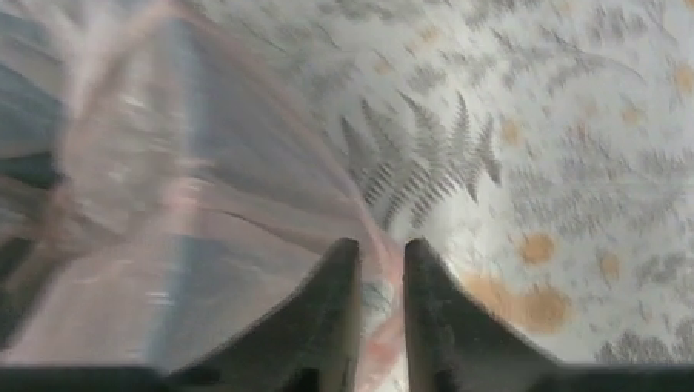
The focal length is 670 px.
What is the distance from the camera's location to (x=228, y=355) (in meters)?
0.08

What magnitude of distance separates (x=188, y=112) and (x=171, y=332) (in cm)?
6.5

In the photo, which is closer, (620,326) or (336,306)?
(336,306)

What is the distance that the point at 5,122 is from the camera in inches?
13.62

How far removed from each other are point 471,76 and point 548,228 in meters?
0.12

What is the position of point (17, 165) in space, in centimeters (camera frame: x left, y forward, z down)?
(17.5, 36.4, -1.7)

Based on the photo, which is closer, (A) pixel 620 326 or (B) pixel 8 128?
(B) pixel 8 128

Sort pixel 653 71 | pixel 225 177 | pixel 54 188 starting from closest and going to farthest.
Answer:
pixel 225 177 → pixel 54 188 → pixel 653 71

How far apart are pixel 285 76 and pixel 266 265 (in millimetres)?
311

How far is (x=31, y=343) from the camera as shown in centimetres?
21.8

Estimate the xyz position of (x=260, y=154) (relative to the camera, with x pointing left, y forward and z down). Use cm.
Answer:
(2.9, 22.7, -1.4)

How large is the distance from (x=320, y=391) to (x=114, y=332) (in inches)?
5.53

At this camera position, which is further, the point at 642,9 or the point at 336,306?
the point at 642,9

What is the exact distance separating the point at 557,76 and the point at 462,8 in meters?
0.09

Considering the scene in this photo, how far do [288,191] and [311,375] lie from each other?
16.6 cm

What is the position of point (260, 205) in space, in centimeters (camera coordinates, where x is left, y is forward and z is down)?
(2.8, 22.4, 0.3)

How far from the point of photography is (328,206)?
0.27 metres

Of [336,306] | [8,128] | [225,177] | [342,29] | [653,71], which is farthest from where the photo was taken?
[342,29]

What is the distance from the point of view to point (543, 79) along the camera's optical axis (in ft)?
1.47

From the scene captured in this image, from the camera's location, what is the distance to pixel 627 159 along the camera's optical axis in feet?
1.38

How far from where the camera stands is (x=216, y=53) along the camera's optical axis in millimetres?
219

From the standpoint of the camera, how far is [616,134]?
425 millimetres

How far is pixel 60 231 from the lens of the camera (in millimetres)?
376
